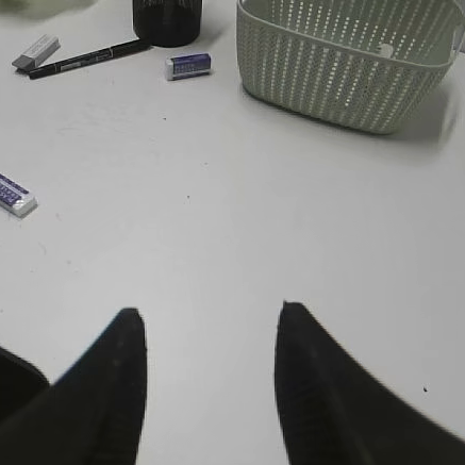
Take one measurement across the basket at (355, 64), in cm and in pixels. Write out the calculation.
Real size ≈ 19.3 cm
Opposite edges: (239, 67), (449, 67)
Size in the image = 449 − 239 = 210 px
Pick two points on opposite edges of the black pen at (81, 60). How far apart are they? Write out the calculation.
Real size ≈ 13.5 cm
Opposite edges: (29, 75), (149, 42)
Size in the image = √((149 − 29)² + (75 − 42)²) = 124 px
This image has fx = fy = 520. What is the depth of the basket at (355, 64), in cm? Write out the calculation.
Distance = focal length × real size / size in the image = 520 × 19.3 / 210 = 47.8 cm
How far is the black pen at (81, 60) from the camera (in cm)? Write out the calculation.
Distance = focal length × real size / size in the image = 520 × 13.5 / 124 = 56.6 cm
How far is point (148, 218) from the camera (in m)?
0.437
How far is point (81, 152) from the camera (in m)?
0.478
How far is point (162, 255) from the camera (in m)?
0.415
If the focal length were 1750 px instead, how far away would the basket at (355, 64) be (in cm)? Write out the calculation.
Distance = focal length × real size / size in the image = 1750 × 19.3 / 210 = 160.8 cm
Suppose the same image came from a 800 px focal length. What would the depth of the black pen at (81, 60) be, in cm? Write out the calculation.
Distance = focal length × real size / size in the image = 800 × 13.5 / 124 = 87.1 cm
